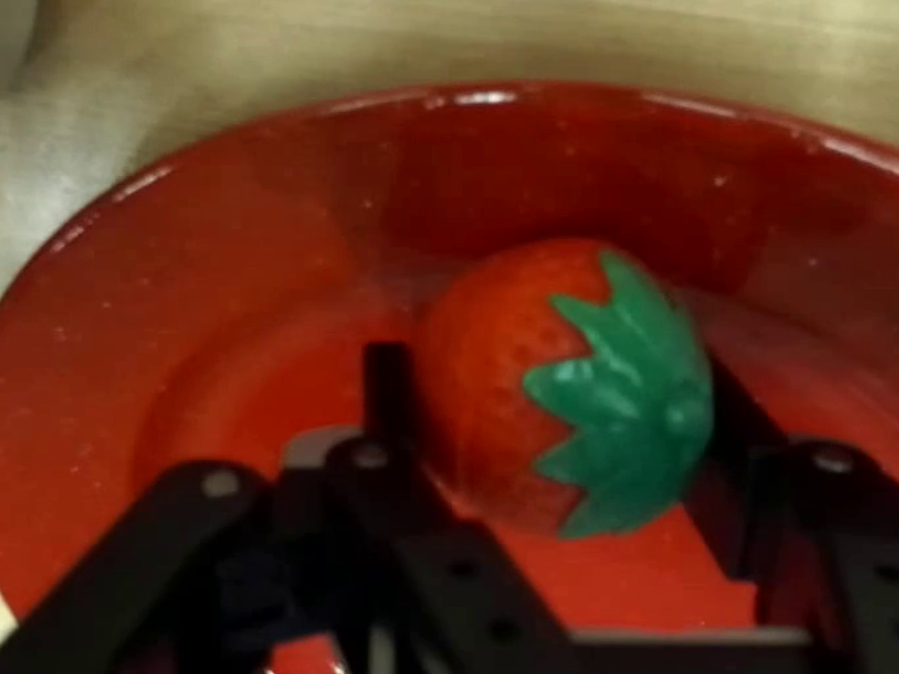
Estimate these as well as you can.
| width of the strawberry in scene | 4.1 cm |
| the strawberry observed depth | 13.1 cm |
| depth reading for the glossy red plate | 16.8 cm |
